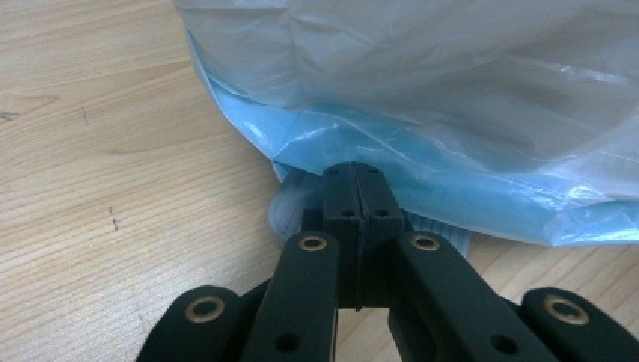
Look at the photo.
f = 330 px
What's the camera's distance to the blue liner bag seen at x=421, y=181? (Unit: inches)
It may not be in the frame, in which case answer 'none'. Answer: 4.3 inches
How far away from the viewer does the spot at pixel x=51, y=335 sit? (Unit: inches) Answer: 4.1 inches
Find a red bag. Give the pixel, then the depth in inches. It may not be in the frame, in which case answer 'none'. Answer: none
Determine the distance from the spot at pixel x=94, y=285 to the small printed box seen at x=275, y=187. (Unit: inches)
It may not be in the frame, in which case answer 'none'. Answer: none
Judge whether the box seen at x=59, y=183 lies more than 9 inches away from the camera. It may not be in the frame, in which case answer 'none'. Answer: none
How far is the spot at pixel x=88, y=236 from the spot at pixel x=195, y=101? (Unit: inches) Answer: 3.2 inches
